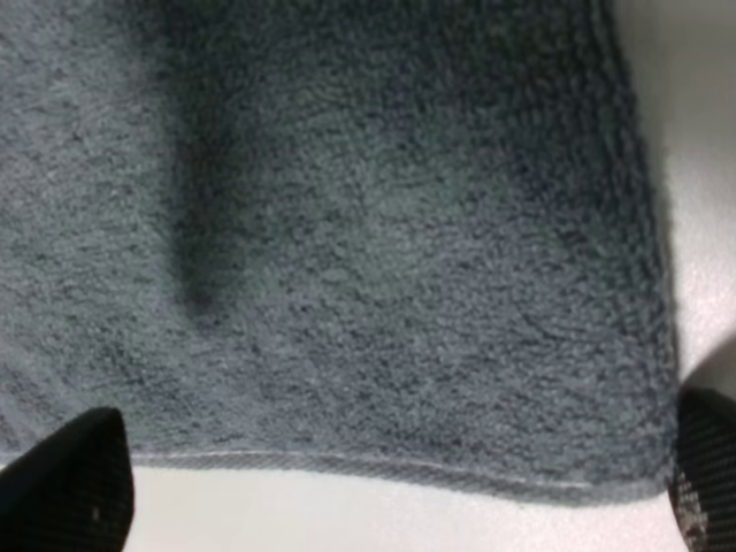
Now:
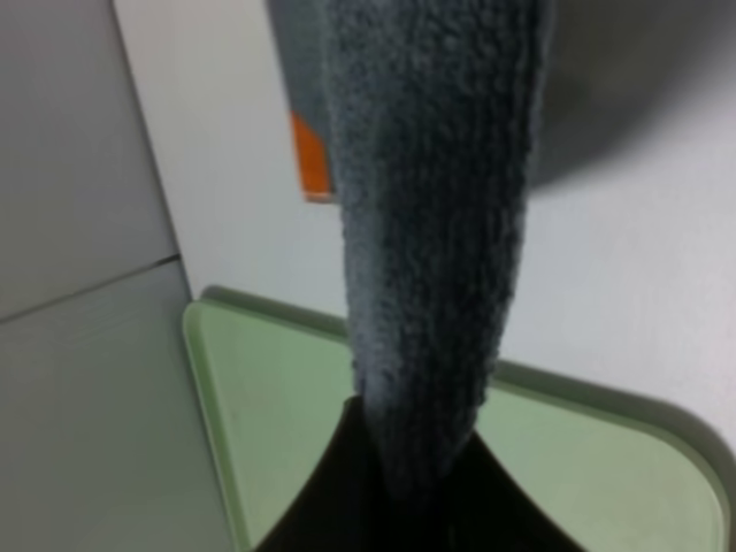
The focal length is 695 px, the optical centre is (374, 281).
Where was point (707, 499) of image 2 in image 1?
out of view
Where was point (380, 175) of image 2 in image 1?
moved
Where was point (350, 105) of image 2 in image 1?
moved
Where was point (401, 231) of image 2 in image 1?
moved
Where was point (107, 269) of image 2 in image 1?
out of view
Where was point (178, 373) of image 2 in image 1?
out of view
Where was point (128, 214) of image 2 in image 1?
out of view
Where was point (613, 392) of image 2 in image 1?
out of view
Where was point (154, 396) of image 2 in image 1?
out of view
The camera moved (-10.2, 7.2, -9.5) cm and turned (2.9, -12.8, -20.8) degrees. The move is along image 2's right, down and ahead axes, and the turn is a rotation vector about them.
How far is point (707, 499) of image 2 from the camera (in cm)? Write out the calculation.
Match in image 1: out of view, so can't triangulate
Estimated depth ≈ 28.3 cm
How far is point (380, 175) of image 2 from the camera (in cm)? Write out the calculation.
Match in image 1: it moved, so can't triangulate
Estimated depth ≈ 9.1 cm
